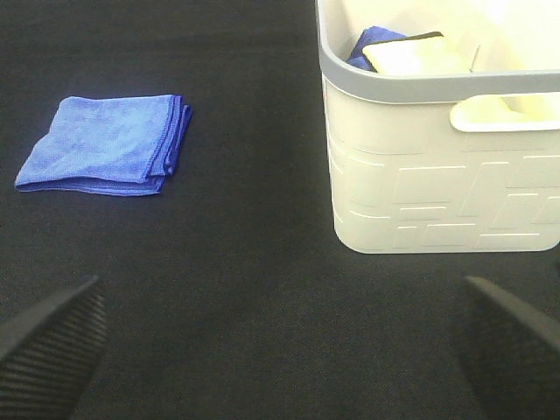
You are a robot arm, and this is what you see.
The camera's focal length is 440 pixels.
Looking at the towel at pixel (106, 146), how wide is it, in inches? Return JSON.
Answer: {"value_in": 6.9}
What's the camera's distance to the towel at pixel (106, 146), in inches? Return JSON.
Answer: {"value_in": 21.1}
